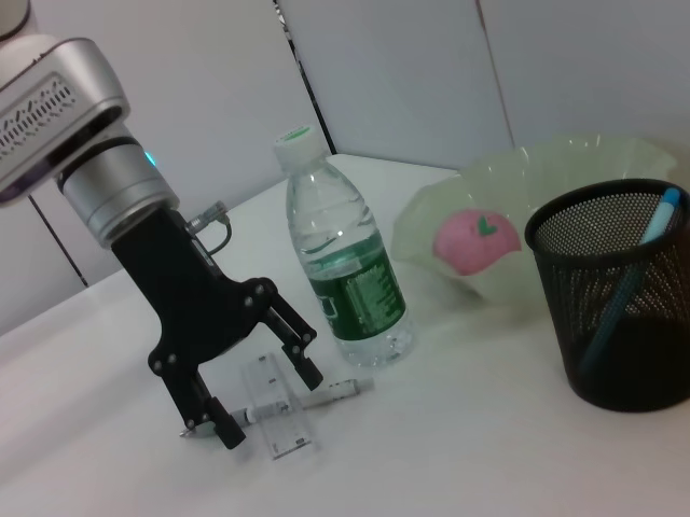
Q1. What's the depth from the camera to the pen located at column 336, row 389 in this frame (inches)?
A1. 18.2

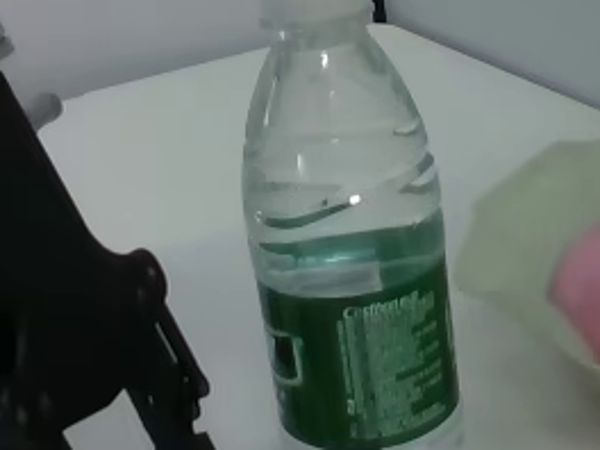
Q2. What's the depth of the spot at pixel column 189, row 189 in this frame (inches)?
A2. 28.7

